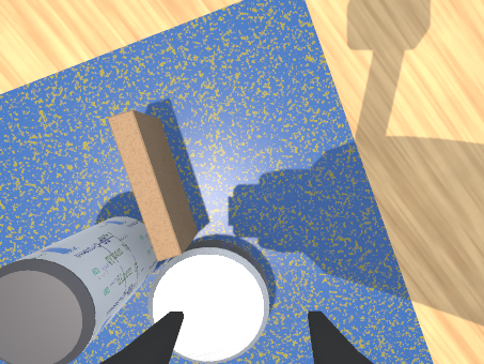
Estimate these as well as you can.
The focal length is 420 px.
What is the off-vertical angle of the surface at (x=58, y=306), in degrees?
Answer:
90 degrees
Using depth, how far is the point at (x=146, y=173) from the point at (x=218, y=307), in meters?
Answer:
0.107 m
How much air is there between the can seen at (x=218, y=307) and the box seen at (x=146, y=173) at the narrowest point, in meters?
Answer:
0.006 m
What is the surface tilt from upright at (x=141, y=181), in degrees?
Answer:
90 degrees
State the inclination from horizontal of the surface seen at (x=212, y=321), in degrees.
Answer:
0 degrees
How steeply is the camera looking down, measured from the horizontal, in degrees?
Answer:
85 degrees
